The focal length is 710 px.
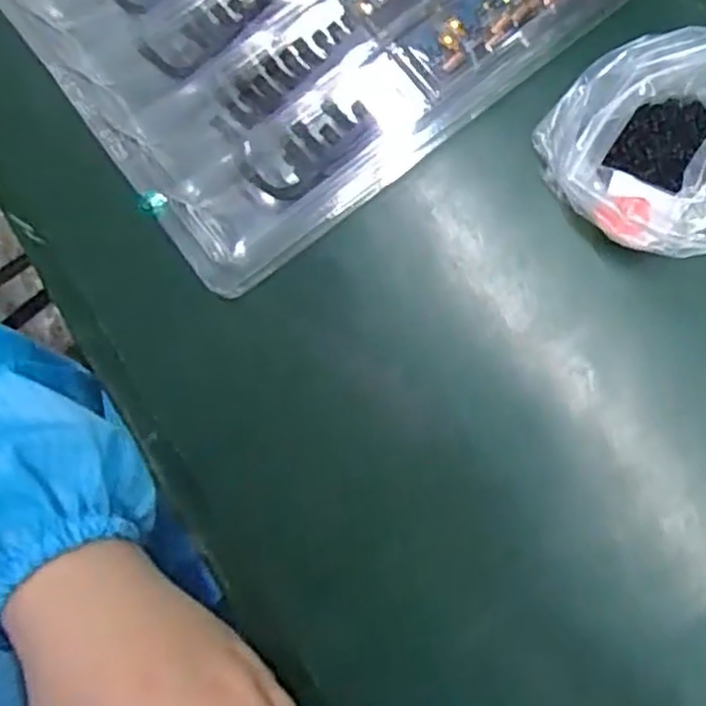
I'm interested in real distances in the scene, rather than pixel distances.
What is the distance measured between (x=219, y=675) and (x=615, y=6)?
0.346 meters

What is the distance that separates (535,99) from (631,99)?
77 mm

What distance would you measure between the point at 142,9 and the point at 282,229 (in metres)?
0.144

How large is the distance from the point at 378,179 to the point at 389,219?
21mm

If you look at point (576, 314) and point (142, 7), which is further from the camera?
point (142, 7)

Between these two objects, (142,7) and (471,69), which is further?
(142,7)

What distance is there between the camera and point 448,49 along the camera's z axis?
339 mm

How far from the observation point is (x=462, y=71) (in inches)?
13.38

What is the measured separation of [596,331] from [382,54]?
0.569ft

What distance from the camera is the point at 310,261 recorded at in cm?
36.2

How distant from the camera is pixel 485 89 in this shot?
1.116 feet

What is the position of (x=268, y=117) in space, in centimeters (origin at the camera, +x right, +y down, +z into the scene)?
(-3.9, -12.0, 36.4)

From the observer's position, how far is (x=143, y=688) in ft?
0.997

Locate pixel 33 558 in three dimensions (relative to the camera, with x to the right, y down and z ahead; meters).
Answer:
(-0.113, 0.073, 0.324)

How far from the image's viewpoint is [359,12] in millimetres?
356

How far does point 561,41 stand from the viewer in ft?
1.090

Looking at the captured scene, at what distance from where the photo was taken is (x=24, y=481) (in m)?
0.328

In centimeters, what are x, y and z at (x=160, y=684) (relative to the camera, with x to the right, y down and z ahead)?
(-6.3, 11.6, 30.6)

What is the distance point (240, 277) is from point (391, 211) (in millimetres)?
78

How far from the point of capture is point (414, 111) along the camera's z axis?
13.68 inches
